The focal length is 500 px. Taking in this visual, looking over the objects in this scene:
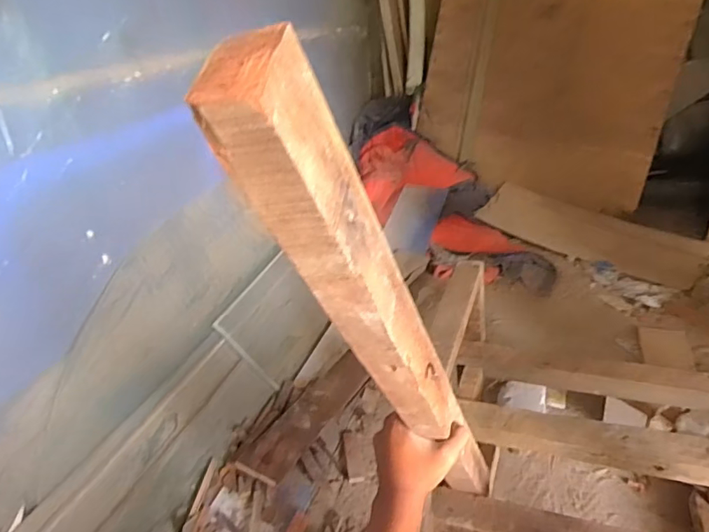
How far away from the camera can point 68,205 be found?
1061mm

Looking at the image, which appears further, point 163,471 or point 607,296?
point 607,296

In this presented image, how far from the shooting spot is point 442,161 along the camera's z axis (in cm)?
244.1

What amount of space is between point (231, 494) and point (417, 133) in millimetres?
1898

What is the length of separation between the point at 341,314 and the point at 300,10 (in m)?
1.946

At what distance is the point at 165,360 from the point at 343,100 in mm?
1584

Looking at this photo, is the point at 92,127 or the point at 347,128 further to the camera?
the point at 347,128

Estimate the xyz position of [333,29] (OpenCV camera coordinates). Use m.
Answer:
(-0.096, -1.081, 2.277)

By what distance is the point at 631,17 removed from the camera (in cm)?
203.9

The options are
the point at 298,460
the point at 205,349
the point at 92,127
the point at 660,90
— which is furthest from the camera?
the point at 660,90

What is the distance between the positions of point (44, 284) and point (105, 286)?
132 mm

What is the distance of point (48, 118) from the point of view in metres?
0.995

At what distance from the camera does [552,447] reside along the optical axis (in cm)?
80.9

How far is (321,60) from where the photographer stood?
2235mm

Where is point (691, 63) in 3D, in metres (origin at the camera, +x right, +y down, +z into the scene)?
(1.388, -0.834, 2.051)

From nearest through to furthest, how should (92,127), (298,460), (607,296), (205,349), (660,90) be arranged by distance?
(92,127) → (298,460) → (205,349) → (607,296) → (660,90)

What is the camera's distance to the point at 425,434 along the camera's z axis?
0.544 meters

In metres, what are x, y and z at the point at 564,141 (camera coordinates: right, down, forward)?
(0.975, -0.578, 2.313)

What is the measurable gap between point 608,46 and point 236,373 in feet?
6.563

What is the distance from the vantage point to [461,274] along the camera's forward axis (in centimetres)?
92.7

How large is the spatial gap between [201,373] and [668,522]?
3.741ft

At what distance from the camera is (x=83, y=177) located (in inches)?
42.40

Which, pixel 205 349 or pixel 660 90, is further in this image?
pixel 660 90
